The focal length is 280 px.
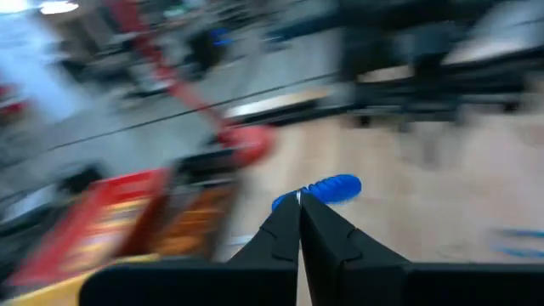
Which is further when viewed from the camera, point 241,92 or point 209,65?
point 209,65

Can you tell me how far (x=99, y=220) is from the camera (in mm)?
365

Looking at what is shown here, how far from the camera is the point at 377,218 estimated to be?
1.370 feet

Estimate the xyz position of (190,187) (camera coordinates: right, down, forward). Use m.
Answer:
(-0.117, 0.044, 0.384)

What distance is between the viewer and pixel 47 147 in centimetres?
383.2

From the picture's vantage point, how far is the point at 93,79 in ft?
12.91

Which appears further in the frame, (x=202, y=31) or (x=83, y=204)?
(x=202, y=31)

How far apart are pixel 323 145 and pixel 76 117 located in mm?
4632

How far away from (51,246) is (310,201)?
370 millimetres

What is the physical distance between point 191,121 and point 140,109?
1.68 meters

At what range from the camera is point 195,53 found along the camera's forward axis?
12.854 ft

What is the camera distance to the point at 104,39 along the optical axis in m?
3.71

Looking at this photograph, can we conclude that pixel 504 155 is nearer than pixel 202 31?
Yes

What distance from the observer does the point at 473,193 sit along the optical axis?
1.283ft

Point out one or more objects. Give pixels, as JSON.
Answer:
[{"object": "blue coil", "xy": [327, 189]}]

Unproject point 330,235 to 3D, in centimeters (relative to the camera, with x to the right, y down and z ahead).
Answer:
(1.4, 2.1, 7.1)

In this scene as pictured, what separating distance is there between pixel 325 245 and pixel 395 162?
18.41 inches

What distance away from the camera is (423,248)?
1.174ft
